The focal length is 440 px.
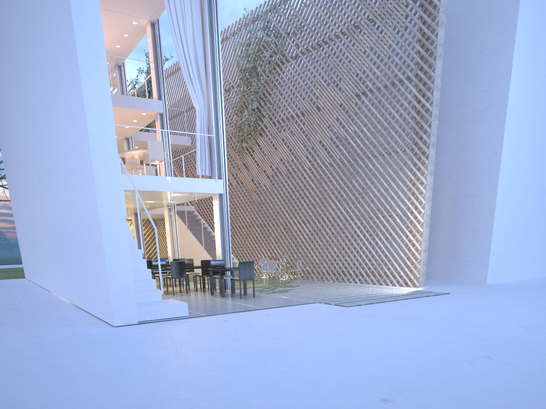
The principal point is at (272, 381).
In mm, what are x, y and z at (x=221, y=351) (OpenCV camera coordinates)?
(-310, -178, 2642)

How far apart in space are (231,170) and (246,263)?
13.9 feet

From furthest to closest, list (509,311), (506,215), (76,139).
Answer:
(506,215), (509,311), (76,139)

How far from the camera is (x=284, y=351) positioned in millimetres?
2598

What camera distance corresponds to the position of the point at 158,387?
2000 millimetres

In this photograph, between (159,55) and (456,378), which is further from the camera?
(159,55)

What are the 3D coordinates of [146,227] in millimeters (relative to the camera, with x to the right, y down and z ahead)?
(-3312, -4024, 11524)

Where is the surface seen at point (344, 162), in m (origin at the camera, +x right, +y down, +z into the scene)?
(1.02, -3.14, 6.31)

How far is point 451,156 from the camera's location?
605cm

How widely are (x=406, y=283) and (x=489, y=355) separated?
378 centimetres

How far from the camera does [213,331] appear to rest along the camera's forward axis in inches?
128

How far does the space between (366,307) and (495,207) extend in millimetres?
2900

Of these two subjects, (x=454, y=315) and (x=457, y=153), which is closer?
(x=454, y=315)

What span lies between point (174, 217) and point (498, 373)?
643 centimetres

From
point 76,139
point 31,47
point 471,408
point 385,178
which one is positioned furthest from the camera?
point 385,178

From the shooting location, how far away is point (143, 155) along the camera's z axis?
564 centimetres

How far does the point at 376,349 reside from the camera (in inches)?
102

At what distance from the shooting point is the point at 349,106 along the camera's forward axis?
19.4 ft

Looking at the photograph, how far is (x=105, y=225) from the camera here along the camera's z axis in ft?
10.8

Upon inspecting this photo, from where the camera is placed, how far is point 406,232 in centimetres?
566

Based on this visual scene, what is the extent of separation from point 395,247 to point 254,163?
10.9ft

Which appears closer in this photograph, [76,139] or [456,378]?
[456,378]

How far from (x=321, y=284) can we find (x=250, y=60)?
4063 millimetres
